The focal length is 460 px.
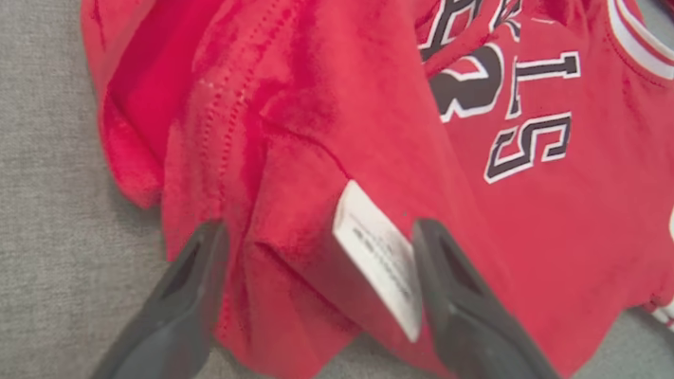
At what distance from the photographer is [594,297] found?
0.629 ft

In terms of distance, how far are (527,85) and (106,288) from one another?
0.19 m

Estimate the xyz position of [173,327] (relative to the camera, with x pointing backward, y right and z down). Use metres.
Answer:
(-0.074, -0.026, 0.022)

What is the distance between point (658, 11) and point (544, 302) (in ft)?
1.17

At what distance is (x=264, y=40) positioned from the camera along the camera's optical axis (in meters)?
0.12

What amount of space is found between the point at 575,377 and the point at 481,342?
0.15 meters

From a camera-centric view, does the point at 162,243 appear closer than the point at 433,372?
Yes

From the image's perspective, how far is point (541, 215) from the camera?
203 millimetres

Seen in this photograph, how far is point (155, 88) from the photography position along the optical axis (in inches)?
5.25

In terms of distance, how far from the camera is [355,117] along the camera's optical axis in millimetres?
117

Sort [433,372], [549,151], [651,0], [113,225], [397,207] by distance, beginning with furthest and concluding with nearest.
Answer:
[651,0], [549,151], [433,372], [113,225], [397,207]

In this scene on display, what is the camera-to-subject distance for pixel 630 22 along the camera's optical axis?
0.858ft

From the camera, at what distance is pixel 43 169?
13.6 centimetres

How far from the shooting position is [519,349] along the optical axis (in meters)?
0.07

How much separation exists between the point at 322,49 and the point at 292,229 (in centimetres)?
4.8

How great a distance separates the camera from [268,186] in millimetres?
111

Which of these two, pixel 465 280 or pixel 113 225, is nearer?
pixel 465 280

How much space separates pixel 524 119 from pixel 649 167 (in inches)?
4.01

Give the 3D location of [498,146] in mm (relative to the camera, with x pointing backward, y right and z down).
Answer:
(-196, 68, -18)

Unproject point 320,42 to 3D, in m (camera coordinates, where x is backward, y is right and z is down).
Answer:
(-0.122, -0.004, -0.038)

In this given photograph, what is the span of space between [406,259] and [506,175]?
0.12 metres

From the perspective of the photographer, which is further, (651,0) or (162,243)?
(651,0)

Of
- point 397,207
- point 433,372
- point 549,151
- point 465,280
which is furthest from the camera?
point 549,151
